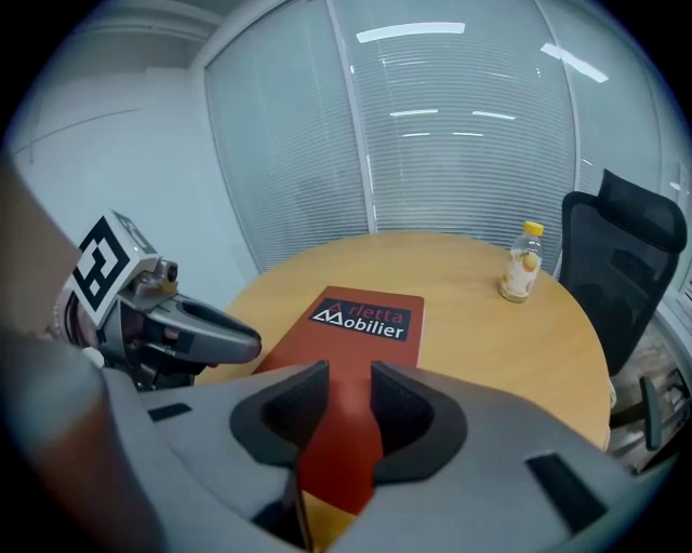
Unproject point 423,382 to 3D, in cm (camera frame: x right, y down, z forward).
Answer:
(3.8, 5.4, 7.0)

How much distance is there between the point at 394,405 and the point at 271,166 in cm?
113.7

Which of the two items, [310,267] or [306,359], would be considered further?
[310,267]

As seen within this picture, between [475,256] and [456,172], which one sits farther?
[456,172]

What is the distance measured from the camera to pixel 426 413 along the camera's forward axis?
53 millimetres

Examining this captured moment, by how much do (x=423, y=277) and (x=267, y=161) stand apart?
41.03 inches

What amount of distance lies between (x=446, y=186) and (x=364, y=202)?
39.3cm

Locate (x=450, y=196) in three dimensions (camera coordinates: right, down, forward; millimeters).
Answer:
(465, -370, 632)

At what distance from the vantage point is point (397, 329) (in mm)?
188

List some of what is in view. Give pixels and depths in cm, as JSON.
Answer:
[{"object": "red cover", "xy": [362, 323], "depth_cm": 20.6}]

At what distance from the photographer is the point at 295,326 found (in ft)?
0.71

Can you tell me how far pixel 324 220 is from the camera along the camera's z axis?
35.32 inches

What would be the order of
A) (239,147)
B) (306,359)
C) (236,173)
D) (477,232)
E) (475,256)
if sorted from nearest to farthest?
(306,359) < (475,256) < (477,232) < (239,147) < (236,173)

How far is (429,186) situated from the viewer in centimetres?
64.6

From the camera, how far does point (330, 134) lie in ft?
2.10

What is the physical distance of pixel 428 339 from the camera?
0.24m

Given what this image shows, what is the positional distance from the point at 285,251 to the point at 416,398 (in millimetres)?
1171

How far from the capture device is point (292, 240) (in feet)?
3.41
